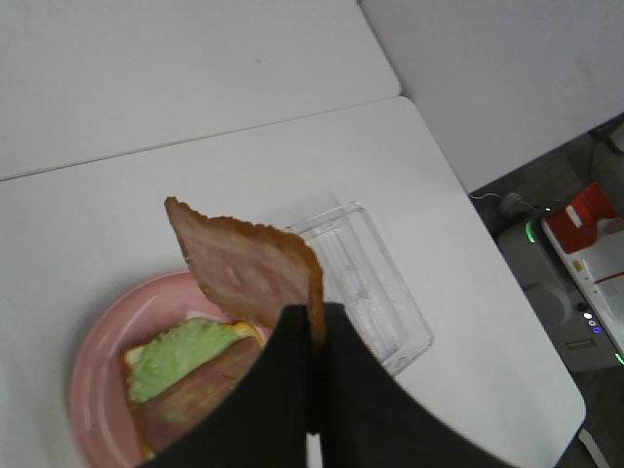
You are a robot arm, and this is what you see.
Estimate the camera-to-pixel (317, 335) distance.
4.0 inches
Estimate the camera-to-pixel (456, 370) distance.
25.3 inches
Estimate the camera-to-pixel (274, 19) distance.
28.6 inches
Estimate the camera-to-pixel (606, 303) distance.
73.0 inches
